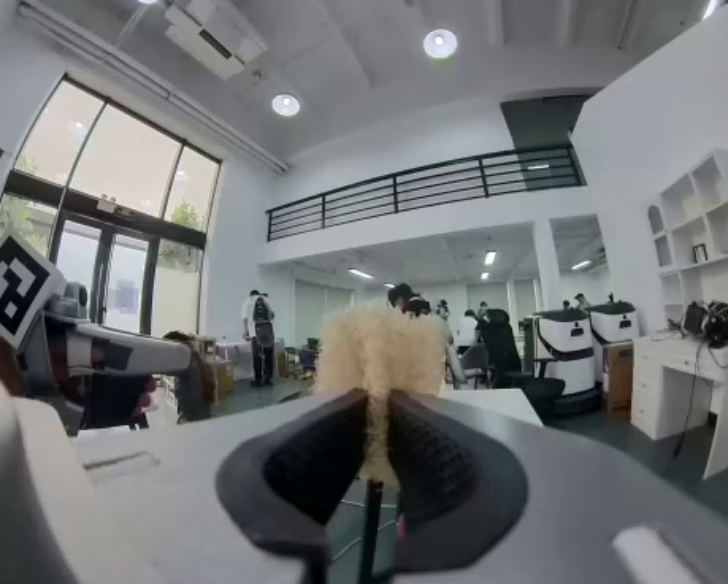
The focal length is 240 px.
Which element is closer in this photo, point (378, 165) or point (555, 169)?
point (555, 169)

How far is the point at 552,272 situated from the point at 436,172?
2.525m

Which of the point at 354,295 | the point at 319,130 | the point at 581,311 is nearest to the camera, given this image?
the point at 581,311

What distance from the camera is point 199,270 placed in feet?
13.980

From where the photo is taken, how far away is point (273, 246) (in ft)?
16.750

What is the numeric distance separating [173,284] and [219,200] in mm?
1900

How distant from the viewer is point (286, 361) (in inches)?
219.32

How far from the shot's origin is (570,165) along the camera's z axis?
2.784 m

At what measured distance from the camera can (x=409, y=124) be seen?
13.445ft

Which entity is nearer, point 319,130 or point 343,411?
point 343,411

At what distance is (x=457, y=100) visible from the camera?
3.442m

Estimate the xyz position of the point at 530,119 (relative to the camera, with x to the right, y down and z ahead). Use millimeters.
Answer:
(3670, -3774, 3794)

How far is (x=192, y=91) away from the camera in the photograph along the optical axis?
10.128 feet

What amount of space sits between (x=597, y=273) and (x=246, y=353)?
905.6cm

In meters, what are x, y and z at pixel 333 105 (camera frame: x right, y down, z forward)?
(-0.728, -4.120, 4.412)

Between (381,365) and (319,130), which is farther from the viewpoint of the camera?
(319,130)

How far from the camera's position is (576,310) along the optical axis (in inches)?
77.22

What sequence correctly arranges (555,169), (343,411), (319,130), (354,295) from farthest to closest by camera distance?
(354,295), (319,130), (555,169), (343,411)

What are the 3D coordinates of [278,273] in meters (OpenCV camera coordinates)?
(-2.097, -0.428, 5.689)

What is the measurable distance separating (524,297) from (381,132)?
20.056ft

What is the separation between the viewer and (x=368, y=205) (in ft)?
14.091

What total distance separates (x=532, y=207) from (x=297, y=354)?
5695mm

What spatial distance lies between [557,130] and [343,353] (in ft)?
21.021
